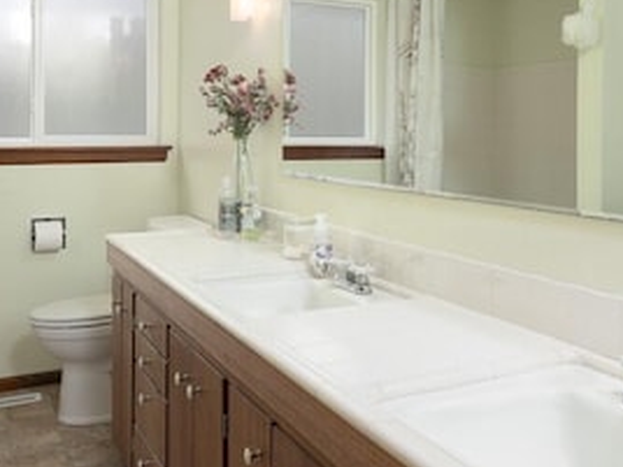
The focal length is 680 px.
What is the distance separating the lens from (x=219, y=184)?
10.1 ft

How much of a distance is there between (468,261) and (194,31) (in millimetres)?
2205

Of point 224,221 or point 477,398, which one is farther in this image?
point 224,221

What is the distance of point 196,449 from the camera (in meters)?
1.79

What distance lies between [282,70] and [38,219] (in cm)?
165

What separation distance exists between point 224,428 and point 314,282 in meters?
0.54

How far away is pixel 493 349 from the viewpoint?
4.50ft

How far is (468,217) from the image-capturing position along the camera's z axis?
66.2 inches

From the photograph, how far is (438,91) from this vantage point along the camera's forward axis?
1.81m

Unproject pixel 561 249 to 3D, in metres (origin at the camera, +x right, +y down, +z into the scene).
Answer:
(0.51, 0.02, 1.43)

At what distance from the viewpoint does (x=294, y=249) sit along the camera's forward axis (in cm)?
231

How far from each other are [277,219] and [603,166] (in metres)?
1.43

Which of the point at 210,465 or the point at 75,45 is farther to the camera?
the point at 75,45

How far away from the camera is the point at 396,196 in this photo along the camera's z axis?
6.41 ft

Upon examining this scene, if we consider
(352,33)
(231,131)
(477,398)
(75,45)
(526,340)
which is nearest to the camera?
(477,398)

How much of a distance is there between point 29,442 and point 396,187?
2.01m

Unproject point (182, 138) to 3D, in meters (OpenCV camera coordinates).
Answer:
(-0.70, -0.52, 3.55)

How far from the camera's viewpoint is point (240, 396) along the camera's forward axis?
1488 mm

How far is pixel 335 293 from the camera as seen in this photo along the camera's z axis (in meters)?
1.89

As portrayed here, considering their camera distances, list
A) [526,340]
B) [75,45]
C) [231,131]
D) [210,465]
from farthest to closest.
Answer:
[75,45], [231,131], [210,465], [526,340]

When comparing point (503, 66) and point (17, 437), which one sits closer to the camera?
point (503, 66)

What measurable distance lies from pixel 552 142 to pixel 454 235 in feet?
1.21

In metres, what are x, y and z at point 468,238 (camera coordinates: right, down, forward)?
(0.38, 0.00, 1.69)
